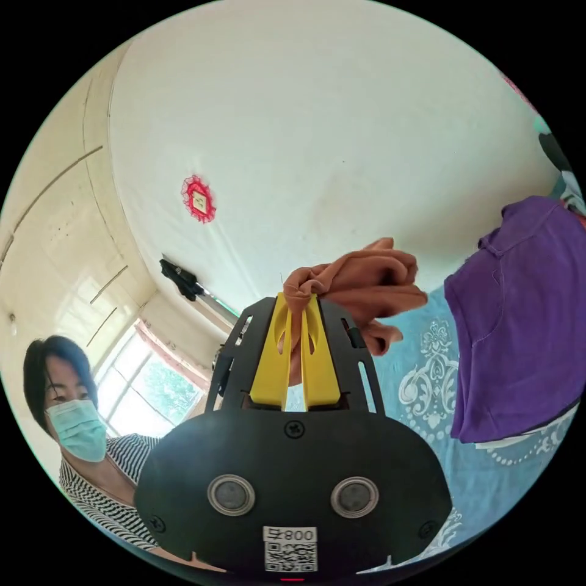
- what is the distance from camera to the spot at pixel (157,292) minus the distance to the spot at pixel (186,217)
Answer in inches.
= 84.8
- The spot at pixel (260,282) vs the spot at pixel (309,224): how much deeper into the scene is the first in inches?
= 15.4
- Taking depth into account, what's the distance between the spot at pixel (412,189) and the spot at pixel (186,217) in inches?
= 41.8
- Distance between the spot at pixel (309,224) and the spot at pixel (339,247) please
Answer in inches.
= 5.2
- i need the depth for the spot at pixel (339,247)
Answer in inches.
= 22.6
